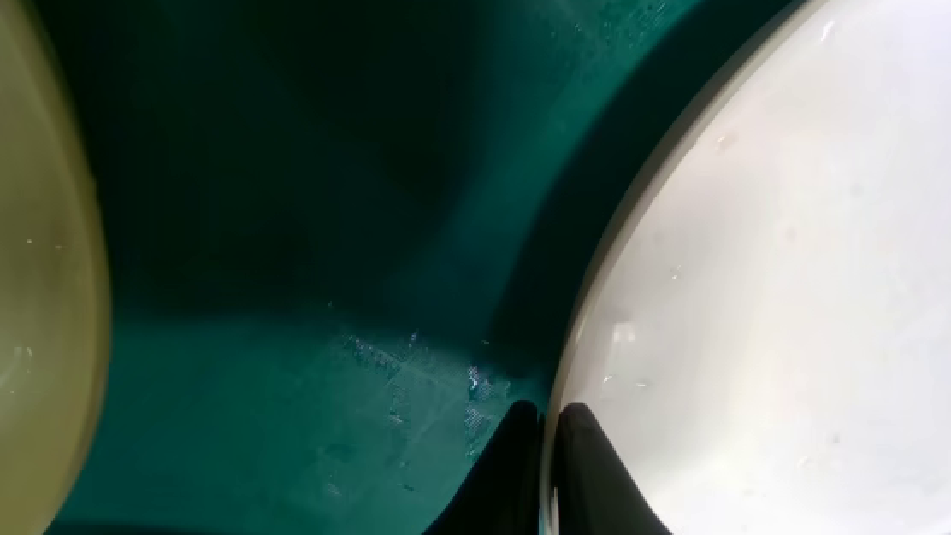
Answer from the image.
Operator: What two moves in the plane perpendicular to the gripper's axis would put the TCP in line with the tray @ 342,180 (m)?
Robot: 0.031 m left, 0.042 m up.
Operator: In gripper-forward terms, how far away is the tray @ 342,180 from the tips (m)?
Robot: 0.009 m.
